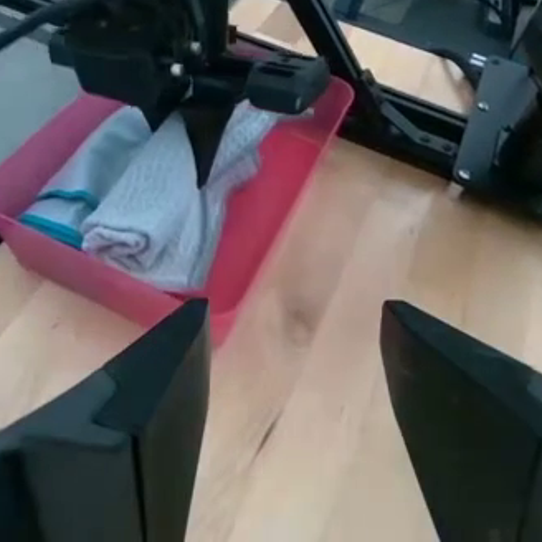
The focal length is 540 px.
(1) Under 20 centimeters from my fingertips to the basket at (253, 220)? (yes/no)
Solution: No
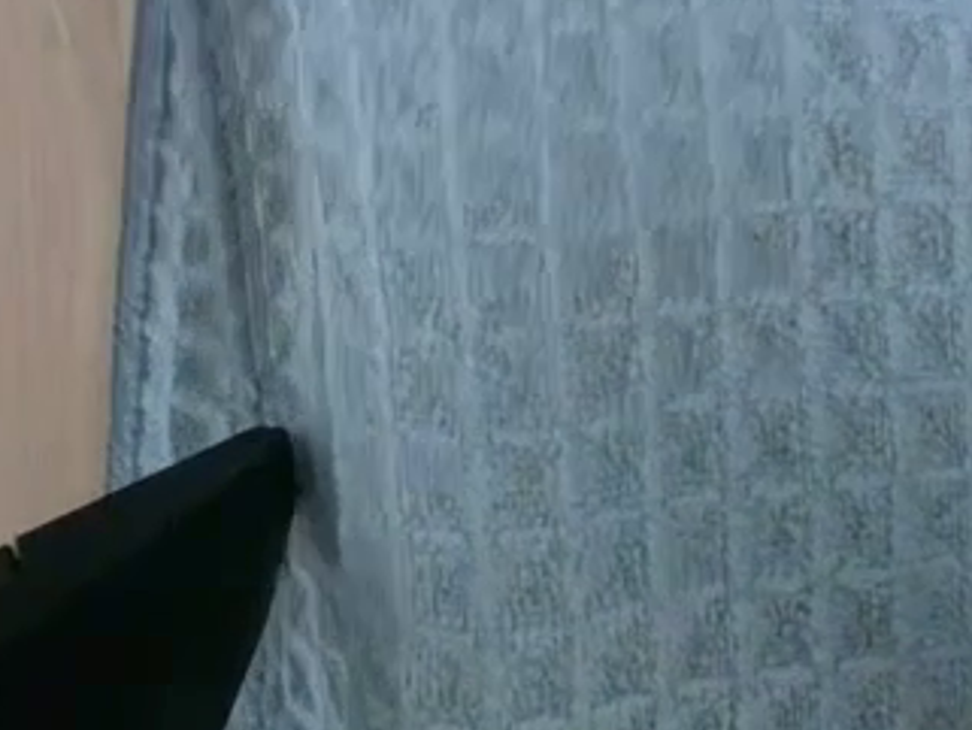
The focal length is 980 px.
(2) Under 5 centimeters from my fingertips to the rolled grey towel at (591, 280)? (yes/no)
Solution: Yes
